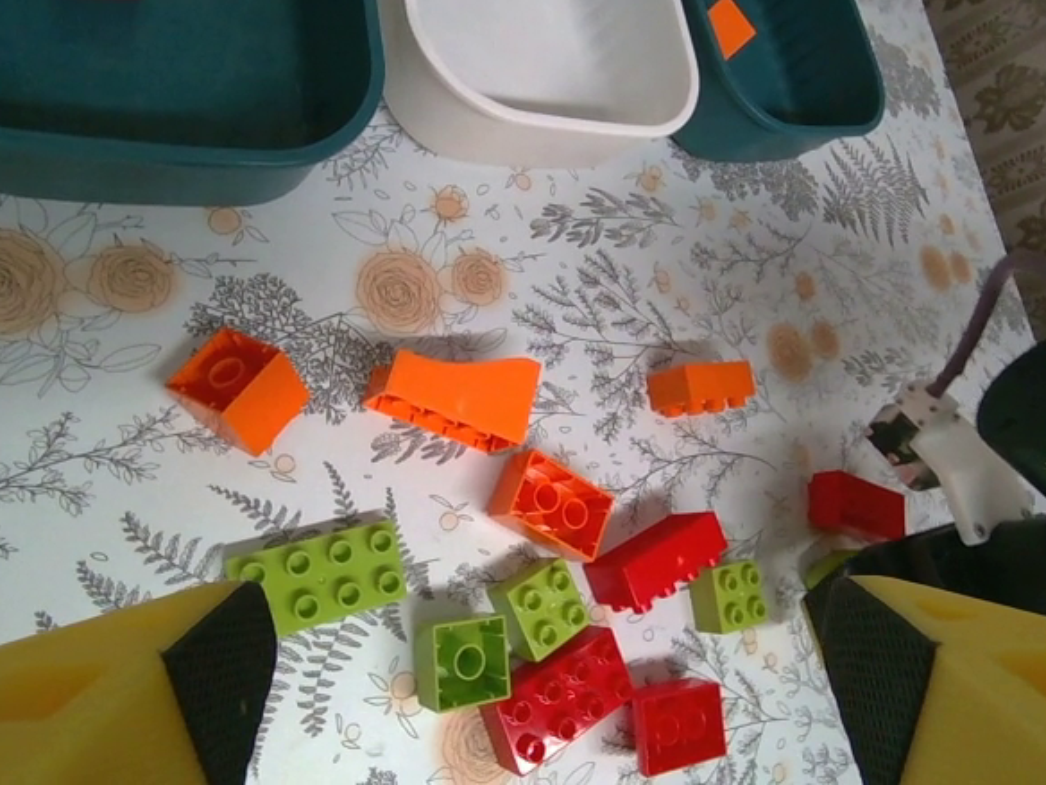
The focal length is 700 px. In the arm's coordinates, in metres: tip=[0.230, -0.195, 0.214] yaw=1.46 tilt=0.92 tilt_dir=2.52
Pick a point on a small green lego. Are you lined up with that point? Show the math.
Small green lego: at (538, 601)
Going straight down, the gripper lands at: (258, 596)
Offset right in the image ≈ 0.108 m
Offset up in the image ≈ -0.004 m
Image right, in the arm's axes = (cos(yaw), sin(yaw)) = (cos(1.46), sin(1.46)) = (0.111, 0.994)
Image up, in the arm's axes = (-sin(yaw), cos(yaw)) = (-0.994, 0.111)
Move = offset right · image right + offset up · image up = 0.108 · (0.111, 0.994) + (-0.004) · (-0.994, 0.111) = (0.016, 0.107) m
New position = tip + move = (0.230, -0.195) + (0.016, 0.107) = (0.246, -0.088) m
Length of the move = √(0.016² + 0.107²) = 0.108 m
Lined up (within 0.02 m)? 0.108 ≥ 0.02, so no
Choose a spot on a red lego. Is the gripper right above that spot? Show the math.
Red lego: at (665, 556)
Going straight down, the gripper lands at: (258, 596)
Offset right in the image ≈ 0.170 m
Offset up in the image ≈ 0.014 m
Image right, in the arm's axes = (cos(yaw), sin(yaw)) = (cos(1.46), sin(1.46)) = (0.111, 0.994)
Image up, in the arm's axes = (-sin(yaw), cos(yaw)) = (-0.994, 0.111)
Move = offset right · image right + offset up · image up = 0.170 · (0.111, 0.994) + 0.014 · (-0.994, 0.111) = (0.005, 0.171) m
New position = tip + move = (0.230, -0.195) + (0.005, 0.171) = (0.235, -0.024) m
Length of the move = √(0.005² + 0.171²) = 0.171 m
Lined up (within 0.02 m)? 0.171 ≥ 0.02, so no
